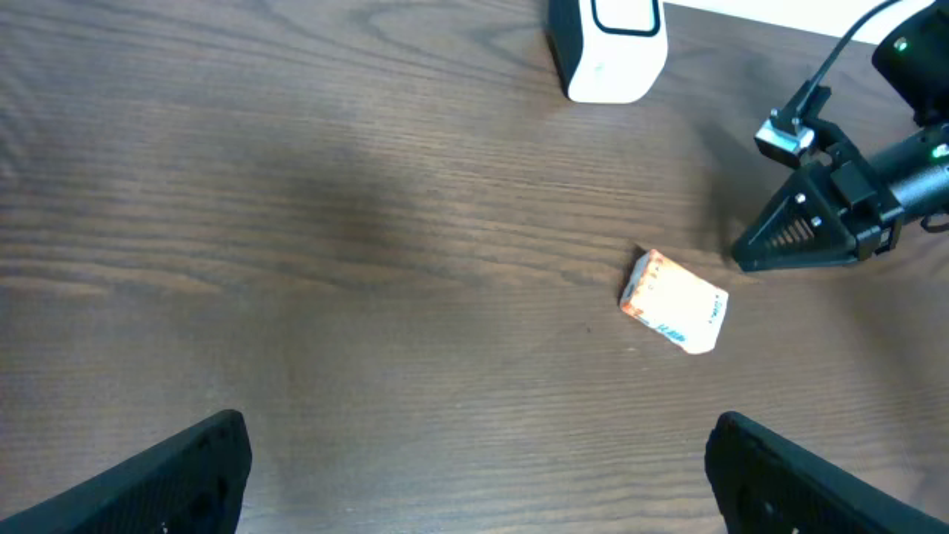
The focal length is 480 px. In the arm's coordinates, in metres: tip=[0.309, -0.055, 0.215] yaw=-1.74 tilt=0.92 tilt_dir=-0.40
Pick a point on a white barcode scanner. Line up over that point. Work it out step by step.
White barcode scanner: pixel (608, 31)
Spot straight below the gripper: (366, 470)
Gap right in the picture: about 0.156 m
Gap up in the picture: about 0.344 m
Picture right, in the arm's axes = (cos(yaw), sin(yaw)) = (cos(-1.74), sin(-1.74)) = (-0.168, -0.986)
Picture up, in the arm's axes = (-sin(yaw), cos(yaw)) = (0.986, -0.168)
Move = gap right * picture right + gap up * picture up = 0.156 * (-0.168, -0.986) + 0.344 * (0.986, -0.168) = (0.313, -0.212) m
New position = tip + move = (0.309, -0.055) + (0.313, -0.212) = (0.622, -0.267) m
Length of the move = sqrt(0.313^2 + (-0.212)^2) = 0.378 m
Lined up already (within 0.02 m)? 0.378 >= 0.02, so no
